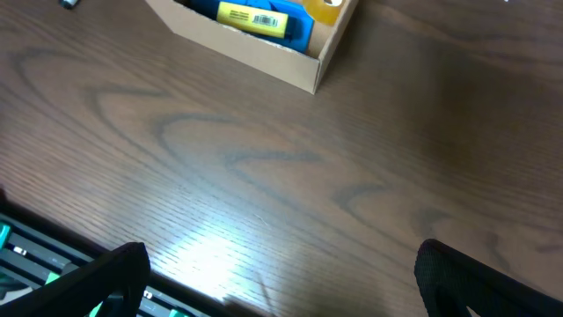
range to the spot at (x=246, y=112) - 342 mm
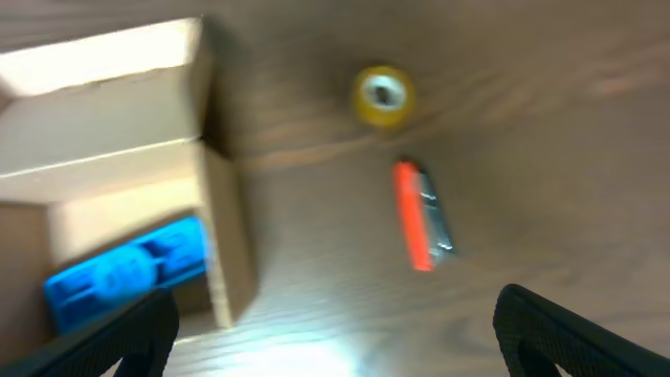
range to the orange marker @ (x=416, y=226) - 319 mm
